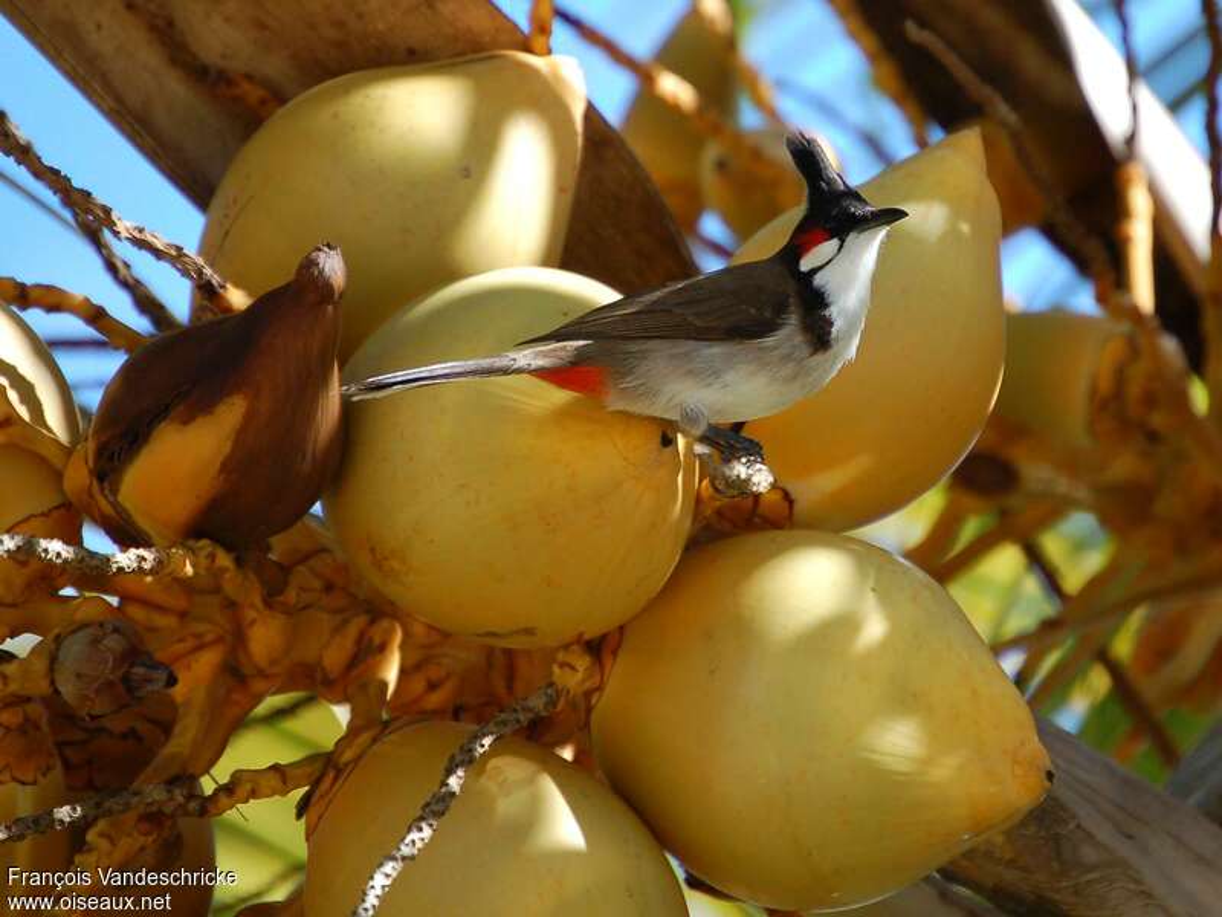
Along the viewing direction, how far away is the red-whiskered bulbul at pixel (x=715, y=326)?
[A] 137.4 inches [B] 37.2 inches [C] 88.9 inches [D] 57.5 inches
B
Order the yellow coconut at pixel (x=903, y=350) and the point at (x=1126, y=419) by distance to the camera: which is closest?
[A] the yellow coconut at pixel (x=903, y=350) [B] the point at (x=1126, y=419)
A
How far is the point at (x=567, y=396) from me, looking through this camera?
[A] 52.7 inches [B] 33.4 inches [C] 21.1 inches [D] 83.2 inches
B
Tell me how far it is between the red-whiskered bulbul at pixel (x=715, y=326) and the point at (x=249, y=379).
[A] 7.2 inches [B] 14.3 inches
A
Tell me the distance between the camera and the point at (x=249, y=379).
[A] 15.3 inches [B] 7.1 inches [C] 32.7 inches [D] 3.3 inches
C
